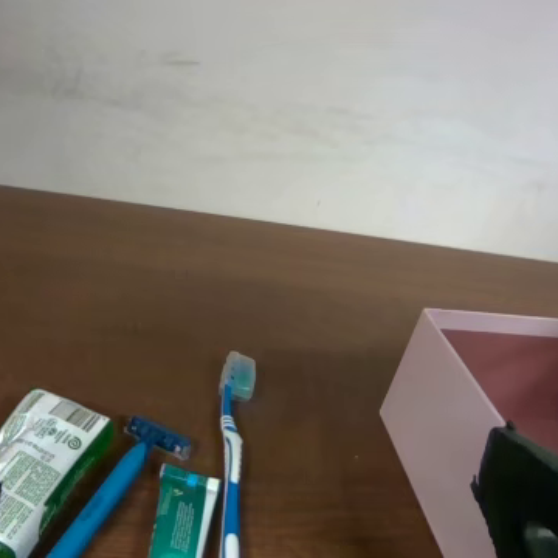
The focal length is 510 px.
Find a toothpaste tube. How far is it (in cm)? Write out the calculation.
Position in the image: (189, 490)
Opposite edges: (158, 510), (210, 517)
Size in the image = sqrt((210 - 158)**2 + (517 - 510)**2) = 52 px
Actual size ~ 2.7 cm
Depth = focal length * actual size / size in the image = 510 * 2.7 / 52 = 26.5 cm
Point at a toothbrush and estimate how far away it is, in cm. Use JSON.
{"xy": [237, 377], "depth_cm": 35.3}
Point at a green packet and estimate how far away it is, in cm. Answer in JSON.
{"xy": [48, 447], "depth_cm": 25.4}
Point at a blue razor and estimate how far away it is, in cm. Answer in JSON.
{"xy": [152, 434], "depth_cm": 30.0}
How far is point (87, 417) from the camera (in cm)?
27.8
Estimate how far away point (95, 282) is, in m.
0.452
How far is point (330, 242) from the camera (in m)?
0.613
